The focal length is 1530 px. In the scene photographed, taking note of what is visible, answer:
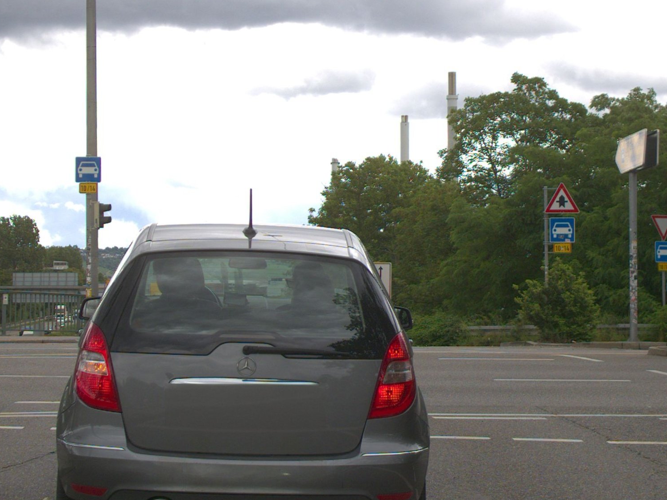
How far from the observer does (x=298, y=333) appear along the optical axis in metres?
6.93

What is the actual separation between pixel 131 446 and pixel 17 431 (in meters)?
5.15

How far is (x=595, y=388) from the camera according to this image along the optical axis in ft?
52.9

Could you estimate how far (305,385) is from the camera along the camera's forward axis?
6551mm

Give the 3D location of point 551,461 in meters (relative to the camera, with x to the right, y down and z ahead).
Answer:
(1.54, 1.48, 10.84)

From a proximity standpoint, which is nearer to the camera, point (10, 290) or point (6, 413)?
point (6, 413)

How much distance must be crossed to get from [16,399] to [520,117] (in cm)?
5684

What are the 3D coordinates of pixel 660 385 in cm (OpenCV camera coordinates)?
(354, 146, 1664)

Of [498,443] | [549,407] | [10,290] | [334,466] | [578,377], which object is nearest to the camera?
[334,466]

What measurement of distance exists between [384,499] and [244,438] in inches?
25.7

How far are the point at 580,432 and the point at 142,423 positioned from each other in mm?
6476

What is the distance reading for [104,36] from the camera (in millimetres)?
38243

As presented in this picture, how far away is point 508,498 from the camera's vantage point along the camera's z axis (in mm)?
9058

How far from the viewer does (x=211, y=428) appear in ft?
21.4

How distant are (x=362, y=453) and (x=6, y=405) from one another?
7.45 m

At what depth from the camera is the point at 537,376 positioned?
1739 cm

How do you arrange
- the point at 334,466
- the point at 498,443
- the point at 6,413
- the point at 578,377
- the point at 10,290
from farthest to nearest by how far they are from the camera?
the point at 10,290
the point at 578,377
the point at 6,413
the point at 498,443
the point at 334,466

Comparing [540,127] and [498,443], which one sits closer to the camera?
[498,443]

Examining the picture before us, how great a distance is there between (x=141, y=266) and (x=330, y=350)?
3.19 ft

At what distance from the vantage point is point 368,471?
659cm

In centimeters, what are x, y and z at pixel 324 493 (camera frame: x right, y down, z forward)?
(-4, 103, 648)

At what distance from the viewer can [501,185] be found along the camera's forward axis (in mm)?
65220
